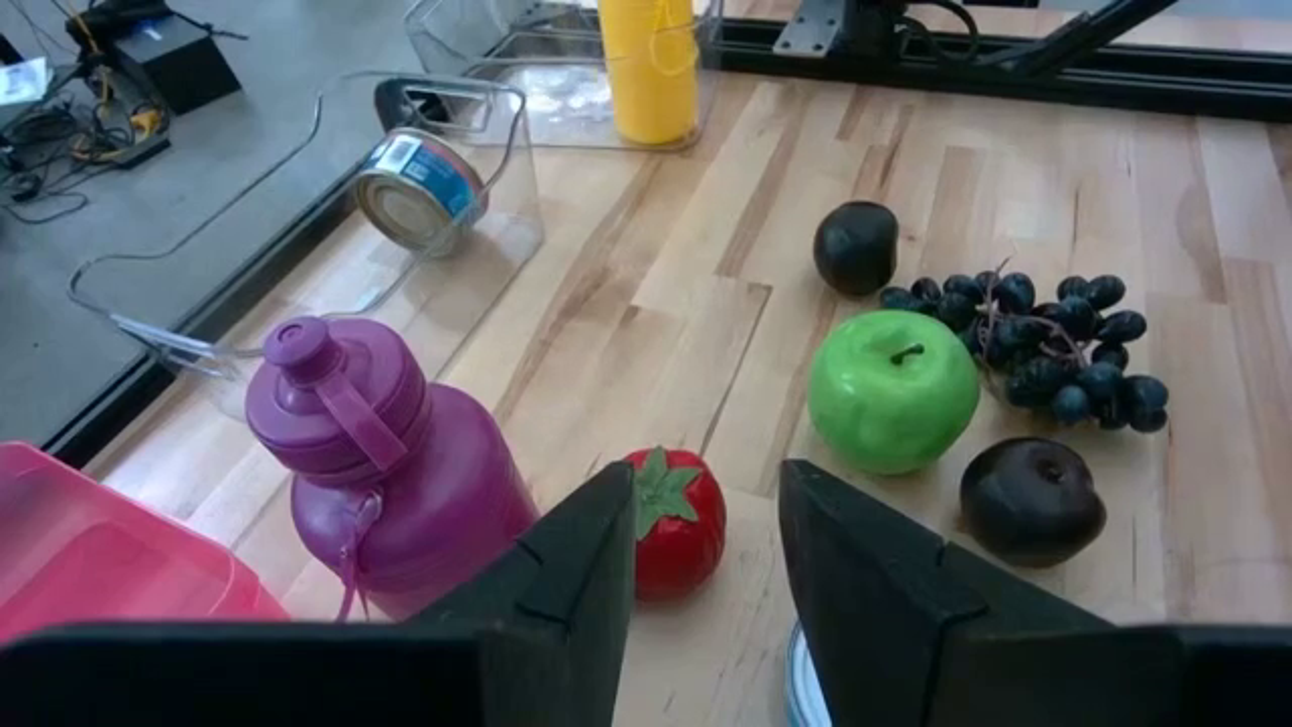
<question>A card covers exactly one half of the image, right or left. Which half must it be if the green apple at (x=895, y=374) is showing?</question>
<answer>Left</answer>
<question>Tallying items from right to left across the image, does the purple bottle at (x=410, y=495) get tallied before the green apple at (x=895, y=374)?</question>
<answer>No</answer>
<question>Ranked by vertical place in the image, with rank 1 nearest the top edge, which of the red tomato at (x=679, y=495) or the green apple at (x=895, y=374) has the lower-numbered rank?</question>
<answer>The green apple</answer>
<question>In a mirrored copy of this image, which would be further right, the purple bottle at (x=410, y=495) or the red tomato at (x=679, y=495)?</question>
<answer>The purple bottle</answer>
